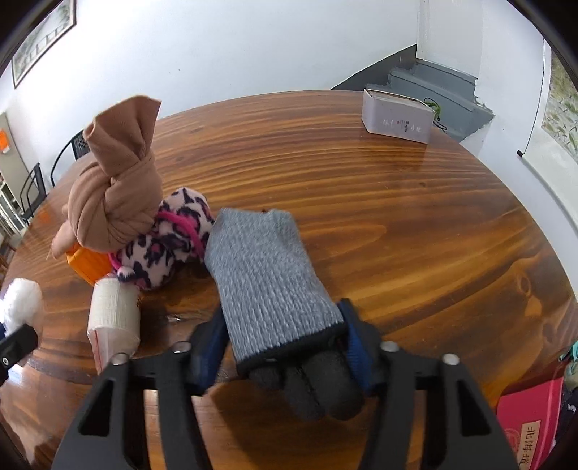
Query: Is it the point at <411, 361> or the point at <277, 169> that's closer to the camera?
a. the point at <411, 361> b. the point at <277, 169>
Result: a.
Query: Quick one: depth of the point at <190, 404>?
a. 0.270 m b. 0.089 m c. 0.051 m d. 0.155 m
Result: c.
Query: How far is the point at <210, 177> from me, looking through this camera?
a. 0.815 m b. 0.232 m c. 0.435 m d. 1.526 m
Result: b.
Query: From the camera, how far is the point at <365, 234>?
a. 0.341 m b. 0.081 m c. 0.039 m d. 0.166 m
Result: d.
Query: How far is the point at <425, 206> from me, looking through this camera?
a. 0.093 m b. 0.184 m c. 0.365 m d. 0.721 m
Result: b.
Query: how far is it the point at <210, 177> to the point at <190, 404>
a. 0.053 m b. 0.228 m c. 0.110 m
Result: b.
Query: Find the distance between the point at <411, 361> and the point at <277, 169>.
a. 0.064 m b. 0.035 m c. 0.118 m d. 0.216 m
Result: d.
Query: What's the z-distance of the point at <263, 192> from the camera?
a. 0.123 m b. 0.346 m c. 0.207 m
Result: c.
